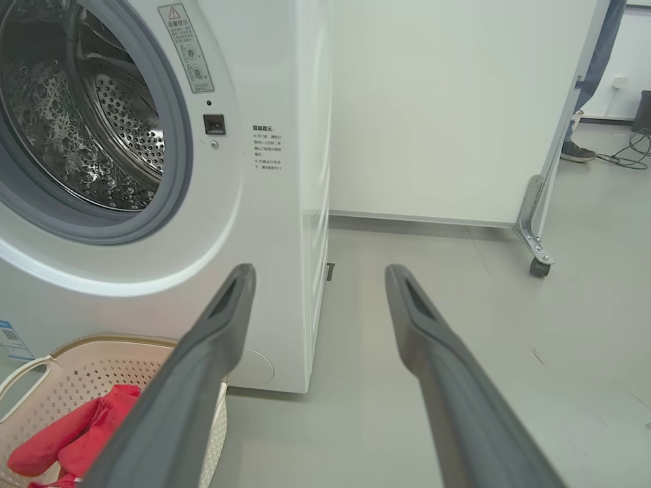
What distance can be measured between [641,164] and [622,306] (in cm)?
151.7

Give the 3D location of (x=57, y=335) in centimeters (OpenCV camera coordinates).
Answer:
(-44.9, 15.2, 51.3)

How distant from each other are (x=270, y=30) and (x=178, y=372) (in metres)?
0.323

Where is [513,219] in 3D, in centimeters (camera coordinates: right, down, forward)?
(54.5, -6.9, 100.0)

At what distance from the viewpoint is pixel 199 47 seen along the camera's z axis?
32.4 cm

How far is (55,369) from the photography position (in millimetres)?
450

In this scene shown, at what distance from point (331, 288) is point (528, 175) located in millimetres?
613

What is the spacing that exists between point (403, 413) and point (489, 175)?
0.688 m

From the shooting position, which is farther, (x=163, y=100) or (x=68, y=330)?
(x=68, y=330)

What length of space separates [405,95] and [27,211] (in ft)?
2.681

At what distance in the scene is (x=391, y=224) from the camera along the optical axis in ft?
3.820

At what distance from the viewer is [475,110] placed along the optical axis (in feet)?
2.838

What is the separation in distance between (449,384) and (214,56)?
357 mm

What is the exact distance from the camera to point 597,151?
2.023 meters

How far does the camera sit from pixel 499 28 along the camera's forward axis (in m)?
0.777

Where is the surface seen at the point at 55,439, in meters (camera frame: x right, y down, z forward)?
(-0.322, 0.233, 0.351)

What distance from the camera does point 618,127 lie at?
8.668ft

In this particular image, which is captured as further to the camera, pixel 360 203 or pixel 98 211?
pixel 360 203

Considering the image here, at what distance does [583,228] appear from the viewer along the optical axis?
1.153 m

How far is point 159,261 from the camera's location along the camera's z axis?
1.456 feet

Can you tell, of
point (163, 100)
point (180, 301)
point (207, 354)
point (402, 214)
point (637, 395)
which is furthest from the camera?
point (402, 214)

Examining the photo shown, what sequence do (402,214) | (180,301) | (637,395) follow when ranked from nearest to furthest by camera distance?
(180,301), (637,395), (402,214)

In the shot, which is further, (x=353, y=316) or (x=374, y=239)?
(x=374, y=239)
